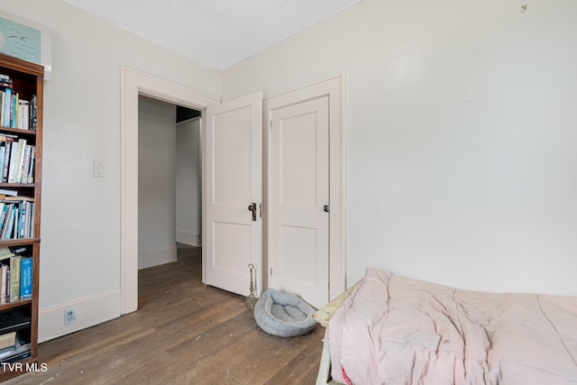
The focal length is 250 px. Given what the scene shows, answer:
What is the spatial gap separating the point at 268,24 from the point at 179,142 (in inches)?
146

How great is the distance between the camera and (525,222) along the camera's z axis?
136 centimetres

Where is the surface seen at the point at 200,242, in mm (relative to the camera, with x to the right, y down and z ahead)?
(-1742, 1000, 4859)

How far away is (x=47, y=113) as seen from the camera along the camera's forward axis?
1786 millimetres

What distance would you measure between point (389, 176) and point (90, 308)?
8.43 feet

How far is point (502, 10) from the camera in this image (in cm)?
141

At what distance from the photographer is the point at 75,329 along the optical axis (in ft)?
6.25

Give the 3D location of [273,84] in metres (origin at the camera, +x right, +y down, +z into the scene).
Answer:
(-0.15, -1.09, 2.46)

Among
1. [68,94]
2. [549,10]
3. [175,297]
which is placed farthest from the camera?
[175,297]

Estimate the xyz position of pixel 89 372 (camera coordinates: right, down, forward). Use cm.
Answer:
(-119, 108, 146)

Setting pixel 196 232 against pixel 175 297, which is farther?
pixel 196 232

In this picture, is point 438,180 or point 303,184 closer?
point 438,180

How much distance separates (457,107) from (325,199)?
3.61ft

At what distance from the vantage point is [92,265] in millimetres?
2008

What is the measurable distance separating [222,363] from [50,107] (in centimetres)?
218

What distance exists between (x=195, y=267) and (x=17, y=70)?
2742 mm

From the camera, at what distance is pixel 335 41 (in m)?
2.05

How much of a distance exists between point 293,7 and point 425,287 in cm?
225

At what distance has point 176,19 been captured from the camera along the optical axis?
81.6 inches

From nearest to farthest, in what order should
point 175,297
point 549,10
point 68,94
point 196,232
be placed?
point 549,10 < point 68,94 < point 175,297 < point 196,232

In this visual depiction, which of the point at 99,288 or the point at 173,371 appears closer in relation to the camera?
the point at 173,371

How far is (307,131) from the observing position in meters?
2.22

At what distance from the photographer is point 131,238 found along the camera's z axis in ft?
7.26
